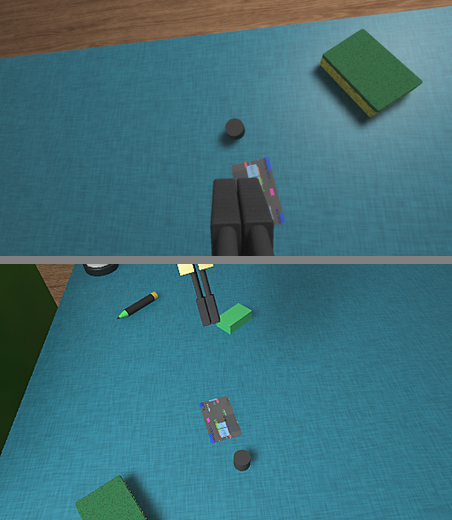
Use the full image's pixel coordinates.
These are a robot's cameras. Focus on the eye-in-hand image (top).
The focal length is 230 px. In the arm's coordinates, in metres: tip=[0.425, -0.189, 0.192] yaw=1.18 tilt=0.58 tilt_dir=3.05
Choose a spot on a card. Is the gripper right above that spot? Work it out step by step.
Card: pixel (266, 183)
Going straight down, the gripper lands at: (257, 198)
Offset right in the image ≈ 0.014 m
Offset up in the image ≈ 0.018 m
Image right, in the arm's axes = (cos(yaw), sin(yaw)) = (cos(1.18), sin(1.18)) = (0.381, 0.925)
Image up, in the arm's axes = (-sin(yaw), cos(yaw)) = (-0.925, 0.381)
Move = offset right × image right + offset up × image up = 0.014 × (0.381, 0.925) + 0.018 × (-0.925, 0.381) = (-0.011, 0.020) m
Target = tip + move = (0.425, -0.189) + (-0.011, 0.020) = (0.414, -0.169) m
Distance to move = √((-0.011)² + 0.020²) = 0.023 m
Lined up (within 0.02 m)? 0.023 ≥ 0.02, so no
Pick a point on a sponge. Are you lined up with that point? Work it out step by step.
Sponge: pixel (368, 72)
Going straight down, the gripper lands at: (257, 198)
Offset right in the image ≈ 0.159 m
Offset up in the image ≈ 0.151 m
Image right, in the arm's axes = (cos(yaw), sin(yaw)) = (cos(1.18), sin(1.18)) = (0.381, 0.925)
Image up, in the arm's axes = (-sin(yaw), cos(yaw)) = (-0.925, 0.381)
Move = offset right × image right + offset up × image up = 0.159 × (0.381, 0.925) + 0.151 × (-0.925, 0.381) = (-0.079, 0.205) m
Target = tip + move = (0.425, -0.189) + (-0.079, 0.205) = (0.346, 0.016) m
Distance to move = √((-0.079)² + 0.205²) = 0.220 m
Lined up (within 0.02 m)? 0.220 ≥ 0.02, so no
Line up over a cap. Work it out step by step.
Cap: pixel (235, 128)
Going straight down, the gripper lands at: (257, 198)
Offset right in the image ≈ -0.022 m
Offset up in the image ≈ 0.093 m
Image right, in the arm's axes = (cos(yaw), sin(yaw)) = (cos(1.18), sin(1.18)) = (0.381, 0.925)
Image up, in the arm's axes = (-sin(yaw), cos(yaw)) = (-0.925, 0.381)
Move = offset right × image right + offset up × image up = -0.022 × (0.381, 0.925) + 0.093 × (-0.925, 0.381) = (-0.094, 0.015) m
Target = tip + move = (0.425, -0.189) + (-0.094, 0.015) = (0.331, -0.174) m
Distance to move = √((-0.094)² + 0.015²) = 0.095 m
Lined up before moving (within 0.02 m)? 0.095 ≥ 0.02, so no
